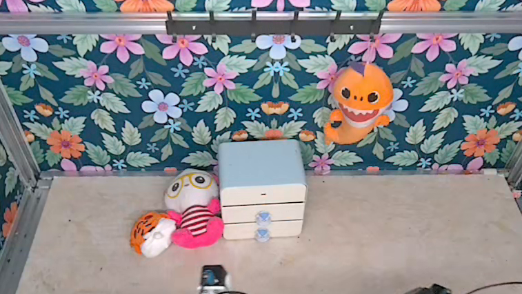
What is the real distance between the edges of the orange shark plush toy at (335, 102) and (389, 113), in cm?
10.9
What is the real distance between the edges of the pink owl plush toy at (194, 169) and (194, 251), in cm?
18.5
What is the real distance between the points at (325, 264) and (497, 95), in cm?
53.0
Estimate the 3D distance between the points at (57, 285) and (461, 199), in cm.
92.8
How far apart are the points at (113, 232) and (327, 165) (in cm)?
53.8
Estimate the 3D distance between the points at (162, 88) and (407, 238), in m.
0.63
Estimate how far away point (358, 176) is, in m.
1.24
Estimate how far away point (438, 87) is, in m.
1.09
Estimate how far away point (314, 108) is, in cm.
112.8
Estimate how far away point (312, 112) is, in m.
1.14
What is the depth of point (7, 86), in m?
1.08
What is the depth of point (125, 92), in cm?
109.4
